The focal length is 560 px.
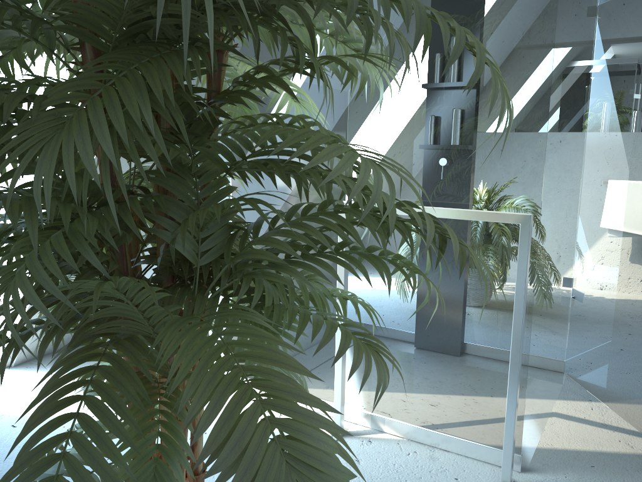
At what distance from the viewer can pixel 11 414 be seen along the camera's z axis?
7.07 feet

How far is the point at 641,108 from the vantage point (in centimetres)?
212

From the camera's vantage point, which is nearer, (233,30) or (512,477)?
(233,30)

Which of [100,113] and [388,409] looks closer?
[100,113]

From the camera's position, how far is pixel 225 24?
724mm

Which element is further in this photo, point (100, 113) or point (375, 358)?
point (375, 358)

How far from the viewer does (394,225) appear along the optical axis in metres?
0.80

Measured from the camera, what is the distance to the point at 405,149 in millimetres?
1897

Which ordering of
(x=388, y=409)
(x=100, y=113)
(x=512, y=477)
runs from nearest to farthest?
1. (x=100, y=113)
2. (x=512, y=477)
3. (x=388, y=409)

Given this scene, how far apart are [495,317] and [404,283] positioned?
33cm

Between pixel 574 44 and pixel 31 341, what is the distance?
283 cm

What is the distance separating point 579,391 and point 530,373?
25 cm

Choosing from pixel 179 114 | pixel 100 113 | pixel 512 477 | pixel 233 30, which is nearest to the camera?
pixel 100 113

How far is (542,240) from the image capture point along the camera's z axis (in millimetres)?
2658

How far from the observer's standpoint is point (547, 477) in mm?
1801

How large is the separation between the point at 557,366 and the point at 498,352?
107 cm

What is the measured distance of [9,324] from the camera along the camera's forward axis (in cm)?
62

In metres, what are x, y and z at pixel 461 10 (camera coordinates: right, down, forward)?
(0.44, -0.72, 1.75)

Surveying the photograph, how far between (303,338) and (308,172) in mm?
1483

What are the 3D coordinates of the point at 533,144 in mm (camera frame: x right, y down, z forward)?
(643, -294, 1685)

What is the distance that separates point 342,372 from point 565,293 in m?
1.28

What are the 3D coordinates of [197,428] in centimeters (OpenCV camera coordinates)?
(-13, 20, 59)

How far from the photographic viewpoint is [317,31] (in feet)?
3.37
